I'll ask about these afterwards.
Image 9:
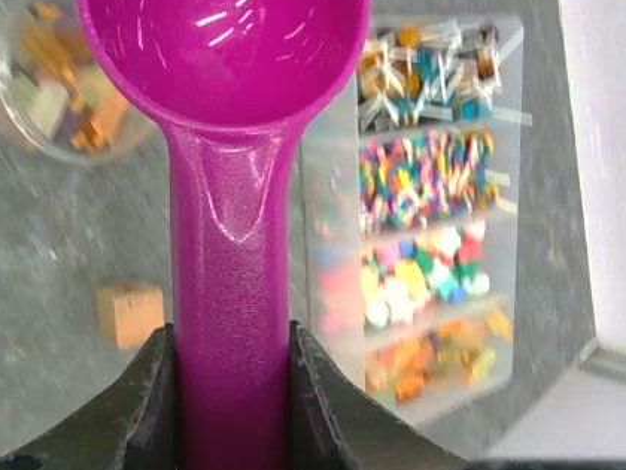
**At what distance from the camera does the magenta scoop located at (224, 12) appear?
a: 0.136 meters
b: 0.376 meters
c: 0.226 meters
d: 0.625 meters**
a: 0.136 meters

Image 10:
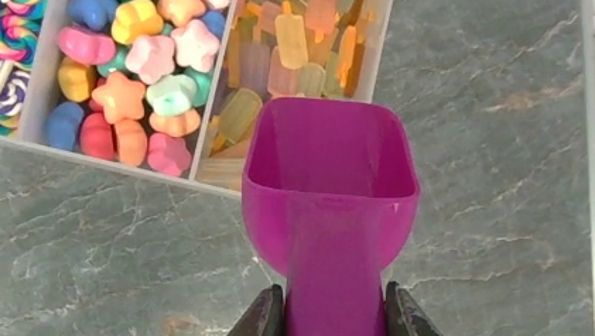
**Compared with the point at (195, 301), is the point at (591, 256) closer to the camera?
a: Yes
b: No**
b: No

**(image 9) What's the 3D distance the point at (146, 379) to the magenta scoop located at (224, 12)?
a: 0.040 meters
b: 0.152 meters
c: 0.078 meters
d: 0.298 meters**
c: 0.078 meters

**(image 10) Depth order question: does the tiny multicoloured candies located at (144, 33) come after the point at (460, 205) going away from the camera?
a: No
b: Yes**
a: No

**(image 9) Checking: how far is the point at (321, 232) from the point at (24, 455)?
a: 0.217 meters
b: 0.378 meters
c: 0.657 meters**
b: 0.378 meters

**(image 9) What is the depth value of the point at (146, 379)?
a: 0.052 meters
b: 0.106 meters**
b: 0.106 meters

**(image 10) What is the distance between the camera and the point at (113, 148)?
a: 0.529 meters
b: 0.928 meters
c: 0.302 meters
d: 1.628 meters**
c: 0.302 meters

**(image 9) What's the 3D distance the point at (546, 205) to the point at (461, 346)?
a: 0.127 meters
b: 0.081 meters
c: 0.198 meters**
c: 0.198 meters

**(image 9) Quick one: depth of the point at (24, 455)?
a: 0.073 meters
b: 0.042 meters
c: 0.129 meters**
a: 0.073 meters

